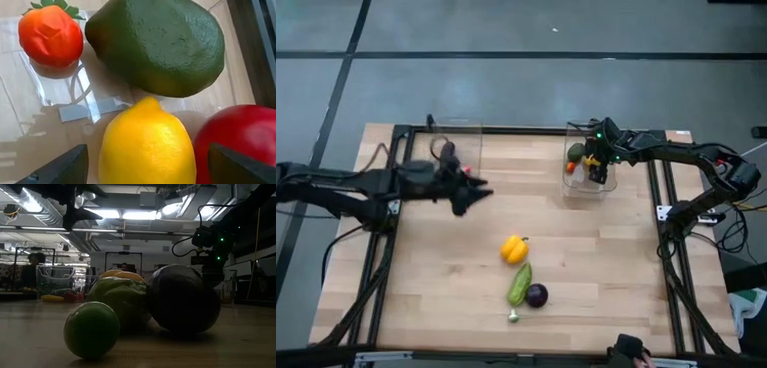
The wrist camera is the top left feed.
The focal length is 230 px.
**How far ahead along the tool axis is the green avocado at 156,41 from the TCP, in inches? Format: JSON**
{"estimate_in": 0.6}

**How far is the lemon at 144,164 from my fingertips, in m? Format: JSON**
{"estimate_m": 0.016}

